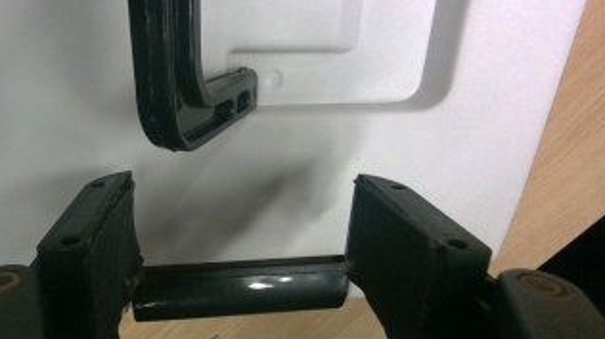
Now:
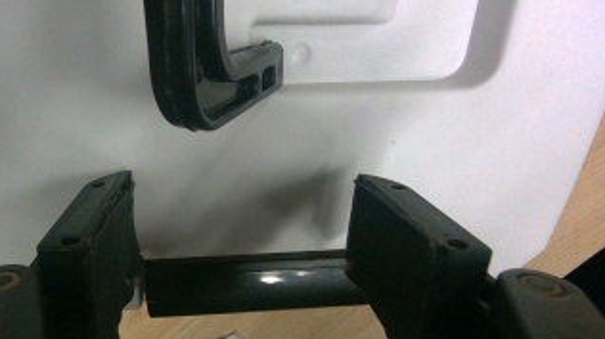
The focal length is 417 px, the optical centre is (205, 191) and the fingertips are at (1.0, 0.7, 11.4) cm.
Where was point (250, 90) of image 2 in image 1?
[226, 113]
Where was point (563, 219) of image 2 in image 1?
[517, 226]
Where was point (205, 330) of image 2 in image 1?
[189, 335]
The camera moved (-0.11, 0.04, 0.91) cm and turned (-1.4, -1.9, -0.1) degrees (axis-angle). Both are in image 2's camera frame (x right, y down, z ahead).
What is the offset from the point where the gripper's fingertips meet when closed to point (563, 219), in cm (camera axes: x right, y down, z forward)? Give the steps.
Same point in image 1: (517, 226)
Lens distortion: small
Corrected for the turn = (517, 226) rotated by (1.4, 1.9, 0.1) degrees = (538, 217)
Shift in x = 538 - 563 = -25 px
Pixels from centre = 538 - 205 = 333 px
Depth = (focal length * move right - pixels from centre * move ahead) / shift = (417 * (-0.11) - 333 * 0.91) / (-25) = (-45.87 - 303.03) / (-25) = -348.9 / (-25) = 14.0 cm
Right of the camera: about 12.2 cm
Down from the camera: about 0.9 cm
Offset = (right, down, depth) - fingertips = (12.2, 0.9, 14.0) - (1.0, 0.7, 11.4) = (11.2, 0.2, 2.6) cm
If I closed now, would that point be between the fingertips? no
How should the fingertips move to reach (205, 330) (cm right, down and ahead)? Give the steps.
Same point in image 1: (189, 335)
Lens distortion: small
Corrected for the turn = (189, 335) rotated by (1.4, 1.9, 0.1) degrees = (203, 324)
Shift in y = 324 - 330 = -6 px, too small to triangulate
Depth by eye: about 15.7 cm
Right of the camera = (x - centre x) * depth / focal length = (205 - 205) * 15.7 / 417 = 0.0 cm
Down from the camera = (y - centre y) * depth / focal length = (330 - 191) * 15.7 / 417 = 5.2 cm
Offset = (right, down, depth) - fingertips = (0.0, 5.2, 15.7) - (1.0, 0.7, 11.4) = (-1.0, 4.5, 4.3) cm
If I closed now, would that point be between the fingertips? no
